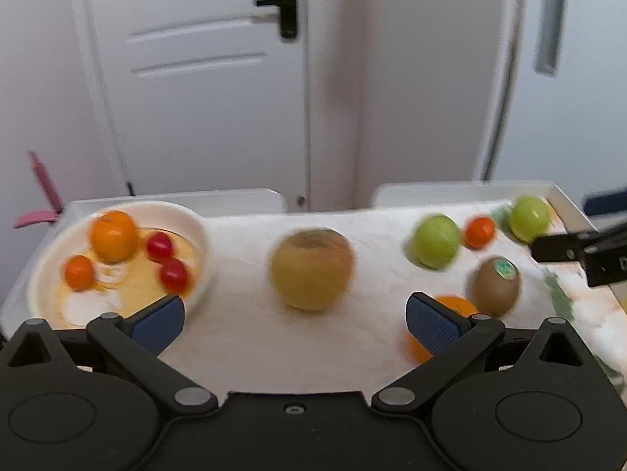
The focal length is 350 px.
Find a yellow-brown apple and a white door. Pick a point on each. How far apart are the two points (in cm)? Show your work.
Yellow-brown apple: pixel (312, 269), depth ≈ 26.7 cm
White door: pixel (198, 36), depth ≈ 103.1 cm
Gap across the image ≈ 74.3 cm
Depth gap = 103.1 - 26.7 = 76.4 cm
Total distance = √(gap across the image² + depth gap²) = √(74.3² + 76.4²) = 106.6 cm
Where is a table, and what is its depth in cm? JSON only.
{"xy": [254, 338], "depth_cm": 28.0}
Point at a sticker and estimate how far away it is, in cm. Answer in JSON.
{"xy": [505, 268], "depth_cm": 27.8}
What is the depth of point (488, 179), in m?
0.485
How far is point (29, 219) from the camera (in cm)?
48.9
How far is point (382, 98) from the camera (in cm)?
93.2
